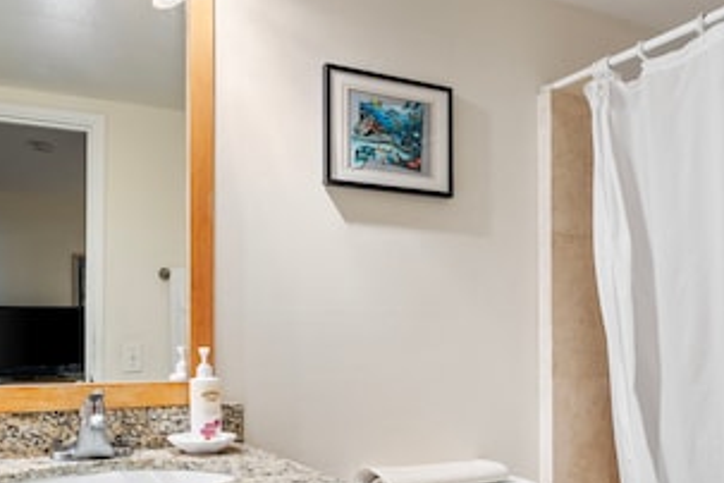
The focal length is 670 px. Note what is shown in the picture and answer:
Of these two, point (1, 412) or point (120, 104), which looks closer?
point (1, 412)

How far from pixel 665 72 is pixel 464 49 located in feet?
1.78

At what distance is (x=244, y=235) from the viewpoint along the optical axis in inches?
63.9

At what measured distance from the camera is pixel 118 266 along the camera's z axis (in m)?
1.48

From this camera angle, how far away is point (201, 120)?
5.26 ft

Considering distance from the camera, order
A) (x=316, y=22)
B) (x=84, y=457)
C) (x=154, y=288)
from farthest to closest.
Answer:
(x=316, y=22)
(x=154, y=288)
(x=84, y=457)

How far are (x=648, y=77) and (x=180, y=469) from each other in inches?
61.1

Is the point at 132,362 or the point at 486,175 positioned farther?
the point at 486,175

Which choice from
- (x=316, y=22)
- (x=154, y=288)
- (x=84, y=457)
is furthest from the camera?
(x=316, y=22)

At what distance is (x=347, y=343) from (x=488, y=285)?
496 millimetres

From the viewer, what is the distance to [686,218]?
5.71 feet

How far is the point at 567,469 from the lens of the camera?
6.42 feet

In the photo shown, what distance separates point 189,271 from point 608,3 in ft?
5.23

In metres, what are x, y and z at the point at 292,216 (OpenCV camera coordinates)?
(-0.18, -0.06, 1.69)

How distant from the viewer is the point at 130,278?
1.49 metres

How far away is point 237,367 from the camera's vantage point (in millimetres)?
1569

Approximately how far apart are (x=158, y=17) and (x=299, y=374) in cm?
90

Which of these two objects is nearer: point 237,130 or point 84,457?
point 84,457

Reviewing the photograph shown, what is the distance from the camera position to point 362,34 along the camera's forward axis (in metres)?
1.85

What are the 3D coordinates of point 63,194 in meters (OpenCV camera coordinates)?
(-0.65, -0.09, 1.44)

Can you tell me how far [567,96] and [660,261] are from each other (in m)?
0.62

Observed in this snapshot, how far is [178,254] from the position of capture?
154 cm

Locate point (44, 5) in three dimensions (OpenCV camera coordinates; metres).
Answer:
(-0.69, -0.50, 1.50)
